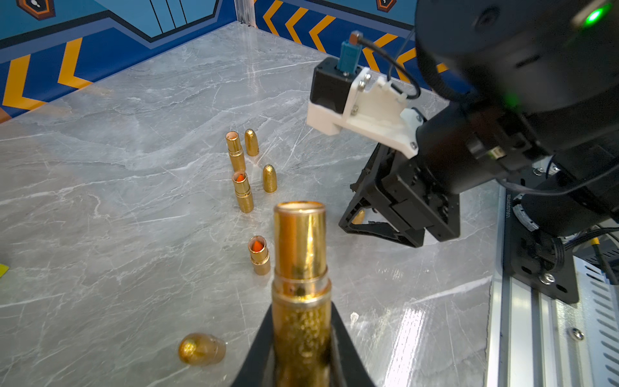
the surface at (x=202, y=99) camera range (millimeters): 408
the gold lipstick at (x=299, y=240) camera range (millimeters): 62
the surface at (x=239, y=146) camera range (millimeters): 280
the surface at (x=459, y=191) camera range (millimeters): 167
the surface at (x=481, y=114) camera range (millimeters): 135
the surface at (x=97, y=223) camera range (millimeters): 260
